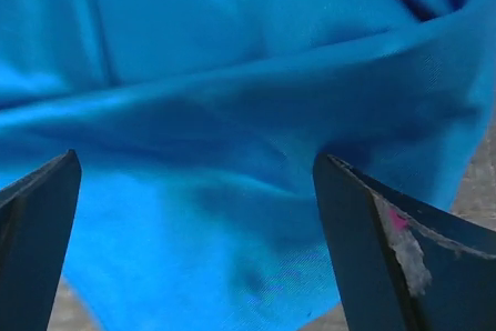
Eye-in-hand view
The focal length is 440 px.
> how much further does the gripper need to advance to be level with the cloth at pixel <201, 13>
around 7.0 cm
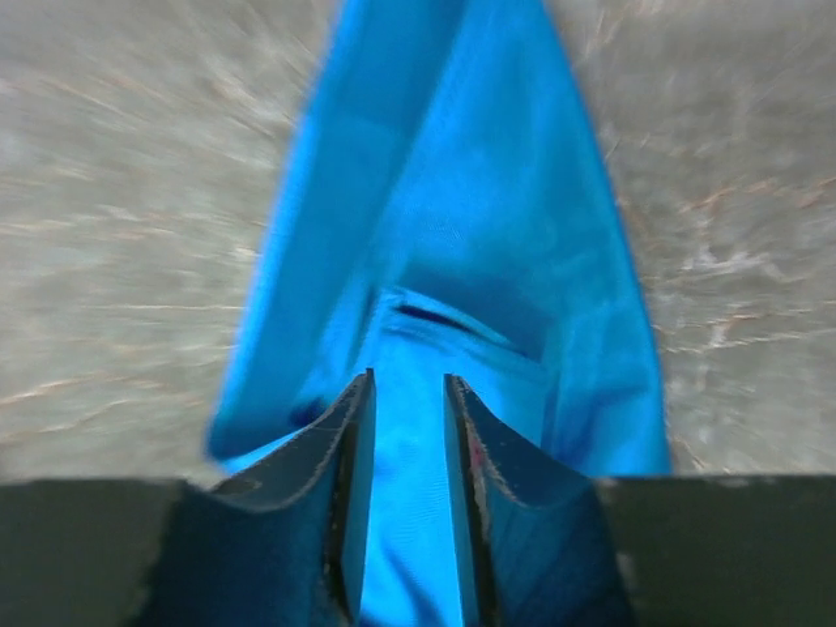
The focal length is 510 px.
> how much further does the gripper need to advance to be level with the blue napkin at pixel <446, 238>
around 7.3 cm
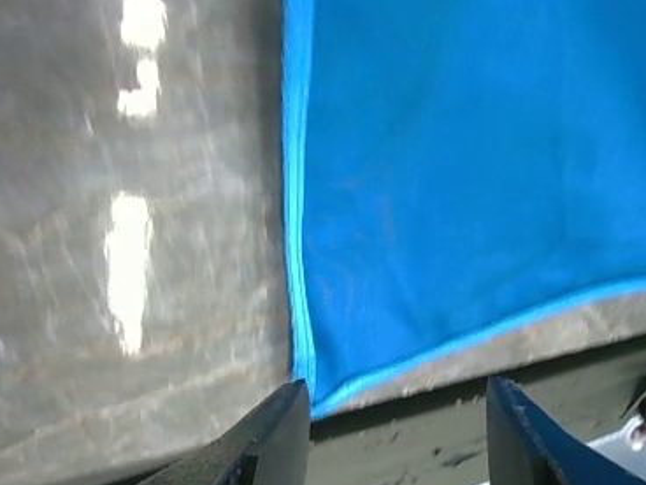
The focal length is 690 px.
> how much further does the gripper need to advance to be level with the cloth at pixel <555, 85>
around 11.1 cm
